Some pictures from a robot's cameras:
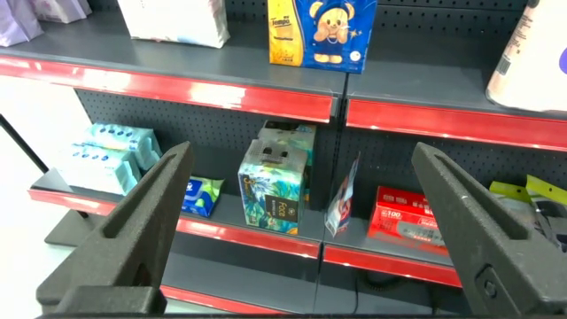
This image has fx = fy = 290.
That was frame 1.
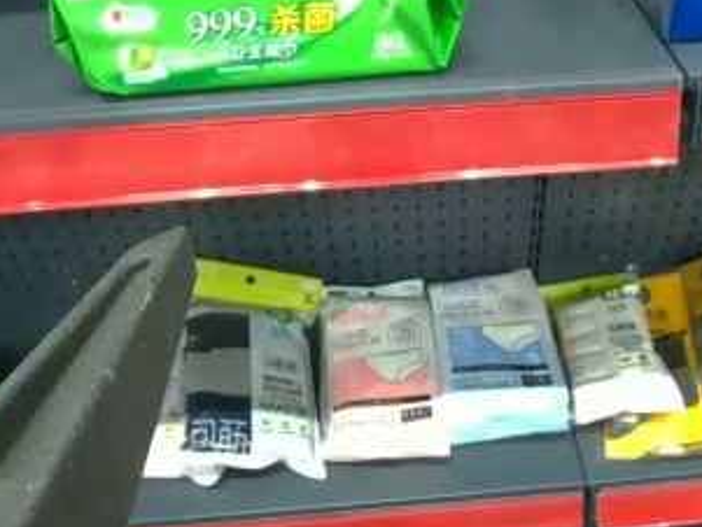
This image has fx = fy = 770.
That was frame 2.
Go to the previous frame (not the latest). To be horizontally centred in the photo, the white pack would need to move right.
